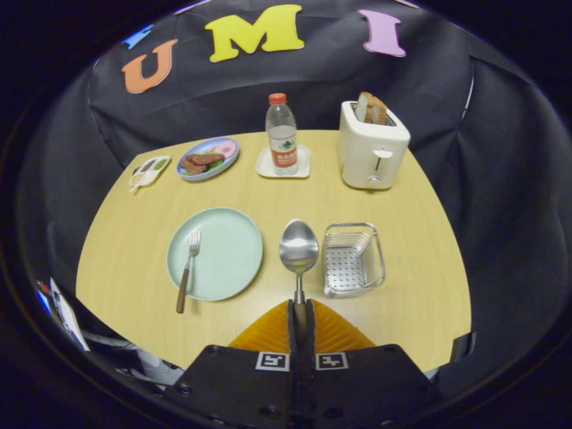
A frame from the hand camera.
Operator: Let me know the depth of the spot at (350, 342).
(a) 29.5 cm
(b) 7.3 cm
(c) 3.6 cm
(d) 14.7 cm
Robot: (b)
Operator: Report the depth difference of the spot at (392, 317) with respect to the spot at (273, 334).
(a) 2.3 cm
(b) 4.3 cm
(c) 15.1 cm
(d) 8.0 cm
Robot: (c)
Operator: Work out how far the spot at (202, 247) is from the camera's viewpoint.
(a) 17.4 cm
(b) 154.7 cm
(c) 74.7 cm
(d) 36.1 cm
Robot: (d)
Operator: distance from camera to the spot at (198, 128)?
(a) 68.9 cm
(b) 99.9 cm
Robot: (a)
